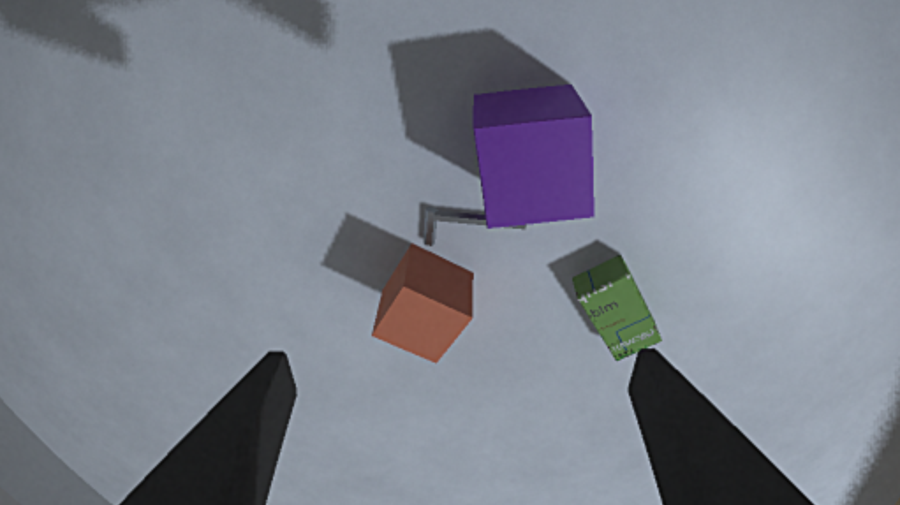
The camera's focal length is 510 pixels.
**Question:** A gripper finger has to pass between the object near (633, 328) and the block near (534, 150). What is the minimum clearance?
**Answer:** 5.3 cm

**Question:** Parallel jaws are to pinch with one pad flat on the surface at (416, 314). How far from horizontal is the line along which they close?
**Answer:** 90 degrees

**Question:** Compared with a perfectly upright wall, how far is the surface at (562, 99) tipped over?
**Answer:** 0 degrees

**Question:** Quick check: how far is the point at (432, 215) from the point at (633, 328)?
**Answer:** 12.1 cm

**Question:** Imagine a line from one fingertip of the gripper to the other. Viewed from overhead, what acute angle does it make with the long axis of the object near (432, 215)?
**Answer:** 6 degrees

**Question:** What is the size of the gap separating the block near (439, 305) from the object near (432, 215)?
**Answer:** 0.5 cm

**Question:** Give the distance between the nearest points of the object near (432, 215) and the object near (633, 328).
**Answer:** 4.1 cm

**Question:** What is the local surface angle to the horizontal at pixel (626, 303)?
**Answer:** 0 degrees

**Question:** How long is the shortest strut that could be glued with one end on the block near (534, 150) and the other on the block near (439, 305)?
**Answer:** 4.7 cm

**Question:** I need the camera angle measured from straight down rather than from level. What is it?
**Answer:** 34 degrees

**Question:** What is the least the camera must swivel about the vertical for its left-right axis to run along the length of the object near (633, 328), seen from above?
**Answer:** 57 degrees

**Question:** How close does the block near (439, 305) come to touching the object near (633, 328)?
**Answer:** 5.2 cm

